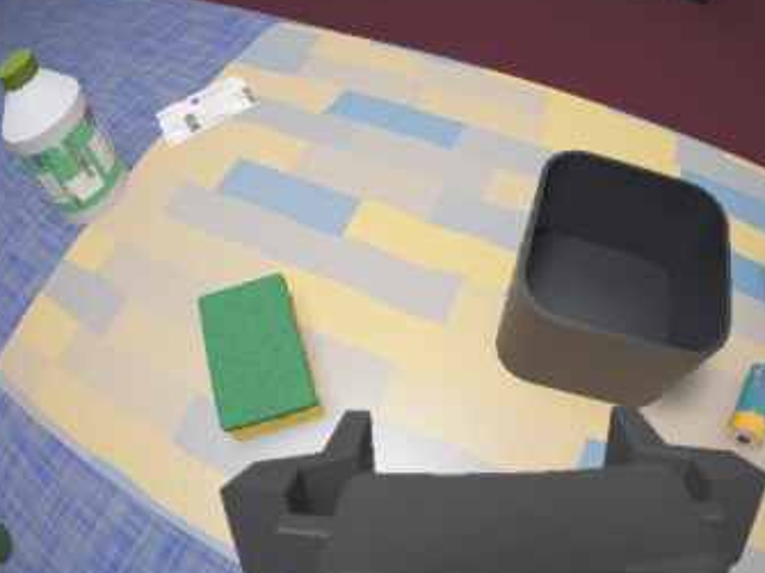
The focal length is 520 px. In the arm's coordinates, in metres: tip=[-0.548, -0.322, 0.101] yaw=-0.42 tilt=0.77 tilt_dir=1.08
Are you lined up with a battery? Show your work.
Battery: pixel (754, 407)
Where the gripper would land if lowered straight down: (456, 499)
Error right in the image ≈ 0.179 m
Error up in the image ≈ 0.037 m
Image right, in the arm's axes = (cos(yaw), sin(yaw)) = (cos(-0.42), sin(-0.42)) = (0.913, -0.408)
Image up, in the arm's axes = (-sin(yaw), cos(yaw)) = (0.408, 0.913)
Move = error right × image right + error up × image up = 0.179 × (0.913, -0.408) + 0.037 × (0.408, 0.913) = (0.179, -0.039) m
New position = tip + move = (-0.548, -0.322) + (0.179, -0.039) = (-0.369, -0.361) m
Length of the move = √(0.179² + (-0.039)²) = 0.183 m
Lined up (within 0.02 m)? 0.183 ≥ 0.02, so no
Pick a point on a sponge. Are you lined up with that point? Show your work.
Sponge: pixel (259, 359)
Where the gripper would land if lowered straight down: (456, 499)
Error right in the image ≈ -0.110 m
Error up in the image ≈ 0.067 m
Image right, in the arm's axes = (cos(yaw), sin(yaw)) = (cos(-0.42), sin(-0.42)) = (0.913, -0.408)
Image up, in the arm's axes = (-sin(yaw), cos(yaw)) = (0.408, 0.913)
Move = error right × image right + error up × image up = -0.110 × (0.913, -0.408) + 0.067 × (0.408, 0.913) = (-0.073, 0.106) m
New position = tip + move = (-0.548, -0.322) + (-0.073, 0.106) = (-0.621, -0.216) m
Length of the move = √((-0.073)² + 0.106²) = 0.129 m
Lined up (within 0.02 m)? 0.129 ≥ 0.02, so no
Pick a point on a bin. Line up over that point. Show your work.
Bin: pixel (619, 279)
Where the gripper would land if lowered straight down: (456, 499)
Error right in the image ≈ 0.111 m
Error up in the image ≈ 0.138 m
Image right, in the arm's axes = (cos(yaw), sin(yaw)) = (cos(-0.42), sin(-0.42)) = (0.913, -0.408)
Image up, in the arm's axes = (-sin(yaw), cos(yaw)) = (0.408, 0.913)
Move = error right × image right + error up × image up = 0.111 × (0.913, -0.408) + 0.138 × (0.408, 0.913) = (0.158, 0.081) m
New position = tip + move = (-0.548, -0.322) + (0.158, 0.081) = (-0.390, -0.241) m
Length of the move = √(0.158² + 0.081²) = 0.178 m
Lined up before moving (within 0.02 m)? 0.178 ≥ 0.02, so no
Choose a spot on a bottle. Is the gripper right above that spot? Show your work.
Bottle: pixel (60, 140)
Where the gripper would land if lowered straight down: (456, 499)
Error right in the image ≈ -0.274 m
Error up in the image ≈ 0.189 m
Image right, in the arm's axes = (cos(yaw), sin(yaw)) = (cos(-0.42), sin(-0.42)) = (0.913, -0.408)
Image up, in the arm's axes = (-sin(yaw), cos(yaw)) = (0.408, 0.913)
Move = error right × image right + error up × image up = -0.274 × (0.913, -0.408) + 0.189 × (0.408, 0.913) = (-0.173, 0.284) m
New position = tip + move = (-0.548, -0.322) + (-0.173, 0.284) = (-0.721, -0.038) m
Length of the move = √((-0.173)² + 0.284²) = 0.333 m
Lined up (within 0.02 m)? 0.333 ≥ 0.02, so no
